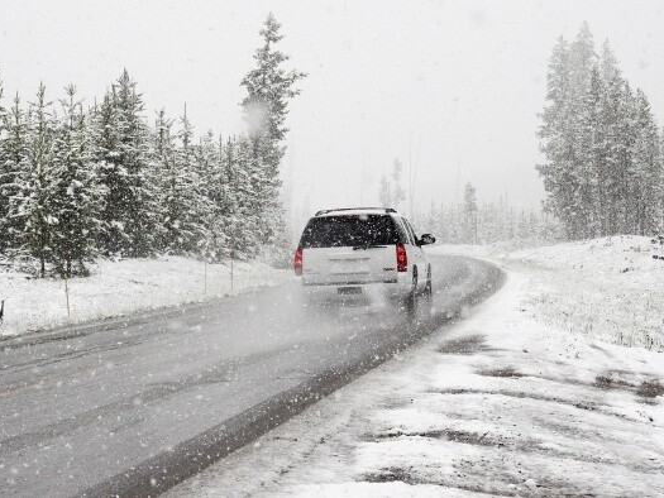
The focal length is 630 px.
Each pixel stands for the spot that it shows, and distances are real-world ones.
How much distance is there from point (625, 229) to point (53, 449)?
215 ft

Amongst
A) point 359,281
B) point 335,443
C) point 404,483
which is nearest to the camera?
point 404,483

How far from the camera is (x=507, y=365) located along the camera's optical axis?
7.74 meters

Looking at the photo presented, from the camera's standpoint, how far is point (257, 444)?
4776mm

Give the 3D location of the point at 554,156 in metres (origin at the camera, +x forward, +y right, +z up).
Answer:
(56.72, 19.63, 8.23)

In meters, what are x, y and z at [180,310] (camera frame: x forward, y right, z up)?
(15.12, -3.70, -1.50)

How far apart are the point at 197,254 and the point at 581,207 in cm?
3512

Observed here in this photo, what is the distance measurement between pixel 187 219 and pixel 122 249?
4708 millimetres

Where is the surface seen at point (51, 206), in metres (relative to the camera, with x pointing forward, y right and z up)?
(24.46, -11.20, 1.69)

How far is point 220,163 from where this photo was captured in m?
39.9

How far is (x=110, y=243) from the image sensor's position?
31.8 meters

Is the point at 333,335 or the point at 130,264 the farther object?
the point at 130,264

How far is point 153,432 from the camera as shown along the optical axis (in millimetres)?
5067

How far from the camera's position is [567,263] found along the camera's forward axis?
117ft

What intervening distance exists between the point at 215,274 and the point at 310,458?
92.0ft

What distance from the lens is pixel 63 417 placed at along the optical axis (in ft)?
18.0

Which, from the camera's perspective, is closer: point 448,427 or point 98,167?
point 448,427

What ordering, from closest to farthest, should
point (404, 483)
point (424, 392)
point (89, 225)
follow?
point (404, 483), point (424, 392), point (89, 225)

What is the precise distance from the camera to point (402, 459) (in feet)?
14.2

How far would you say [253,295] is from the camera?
18.7m

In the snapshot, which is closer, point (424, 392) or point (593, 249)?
point (424, 392)

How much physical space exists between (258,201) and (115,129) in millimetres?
13688

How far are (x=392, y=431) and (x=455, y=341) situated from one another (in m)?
4.75
